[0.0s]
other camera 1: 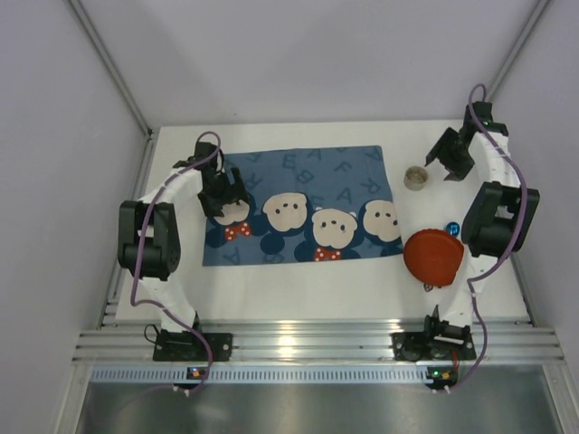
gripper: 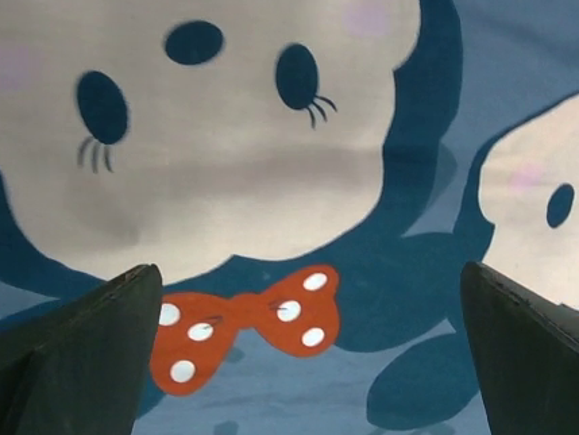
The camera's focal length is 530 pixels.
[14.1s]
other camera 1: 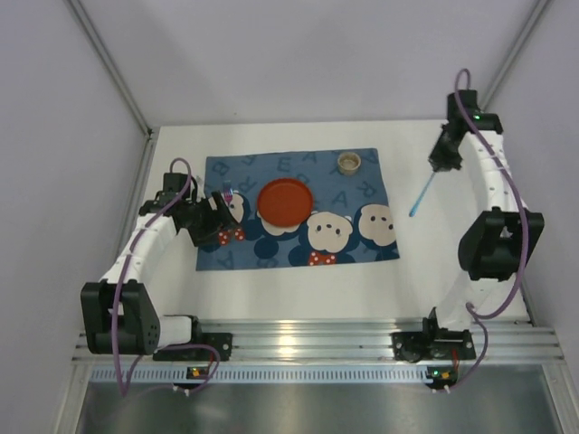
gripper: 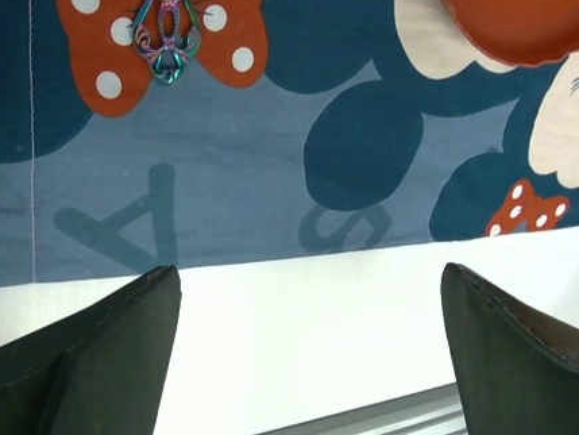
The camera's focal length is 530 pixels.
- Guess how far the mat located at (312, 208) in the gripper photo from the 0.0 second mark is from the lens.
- 18.3 centimeters
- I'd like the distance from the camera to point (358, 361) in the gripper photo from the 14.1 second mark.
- 36.5 centimeters
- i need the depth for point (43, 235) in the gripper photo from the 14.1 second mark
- 21.3 centimeters
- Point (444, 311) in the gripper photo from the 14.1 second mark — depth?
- 14.4 centimeters
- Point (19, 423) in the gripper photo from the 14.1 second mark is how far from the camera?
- 7.1 centimeters
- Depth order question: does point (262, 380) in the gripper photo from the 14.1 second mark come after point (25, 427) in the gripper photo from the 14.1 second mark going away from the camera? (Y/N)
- Y
